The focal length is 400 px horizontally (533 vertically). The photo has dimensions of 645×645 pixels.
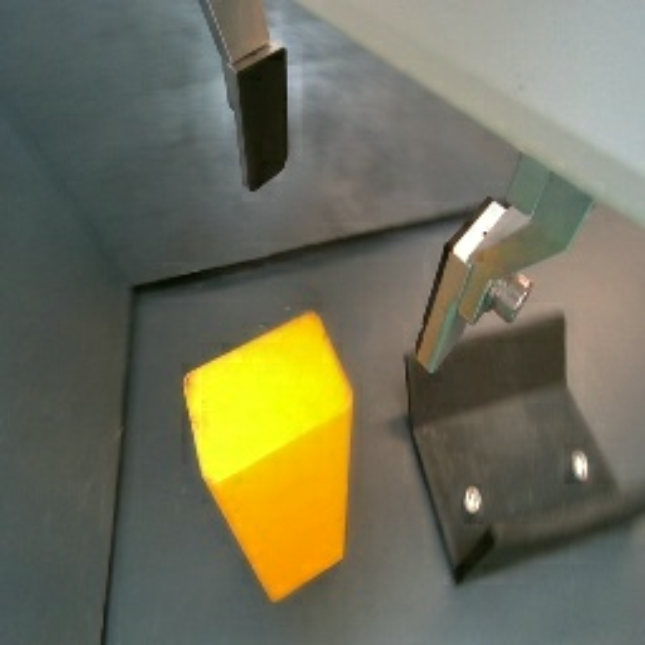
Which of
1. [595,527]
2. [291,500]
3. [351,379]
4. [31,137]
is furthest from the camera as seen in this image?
[31,137]

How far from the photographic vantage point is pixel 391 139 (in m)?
0.356

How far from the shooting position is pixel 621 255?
1.149 feet

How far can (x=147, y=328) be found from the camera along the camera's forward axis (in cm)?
33.2

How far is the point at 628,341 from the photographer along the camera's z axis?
30.9 cm

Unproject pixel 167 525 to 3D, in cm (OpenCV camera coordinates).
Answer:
(-9.7, 9.9, 25.8)

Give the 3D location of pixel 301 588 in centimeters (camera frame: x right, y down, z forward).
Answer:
(-0.8, 12.0, 23.8)

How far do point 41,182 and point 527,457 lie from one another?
0.397 metres

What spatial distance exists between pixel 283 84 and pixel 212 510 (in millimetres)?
216

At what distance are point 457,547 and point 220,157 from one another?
28.9cm

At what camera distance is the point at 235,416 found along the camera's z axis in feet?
0.407

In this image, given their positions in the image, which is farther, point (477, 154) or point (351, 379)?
point (477, 154)

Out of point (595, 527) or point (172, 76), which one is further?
point (172, 76)

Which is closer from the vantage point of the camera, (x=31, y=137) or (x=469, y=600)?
(x=469, y=600)

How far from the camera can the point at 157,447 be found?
11.16 inches

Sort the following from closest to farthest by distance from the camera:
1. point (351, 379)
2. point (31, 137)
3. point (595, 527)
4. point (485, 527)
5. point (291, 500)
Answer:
1. point (291, 500)
2. point (595, 527)
3. point (485, 527)
4. point (351, 379)
5. point (31, 137)

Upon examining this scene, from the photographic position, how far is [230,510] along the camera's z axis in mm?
130

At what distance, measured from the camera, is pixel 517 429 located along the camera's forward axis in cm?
27.2

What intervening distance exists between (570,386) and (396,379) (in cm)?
12.9

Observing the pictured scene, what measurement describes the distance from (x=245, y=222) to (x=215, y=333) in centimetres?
7.9

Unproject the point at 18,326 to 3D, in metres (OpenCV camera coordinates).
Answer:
(-0.194, 0.001, 0.256)

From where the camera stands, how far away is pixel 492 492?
0.253 meters

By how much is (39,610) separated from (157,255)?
0.687ft
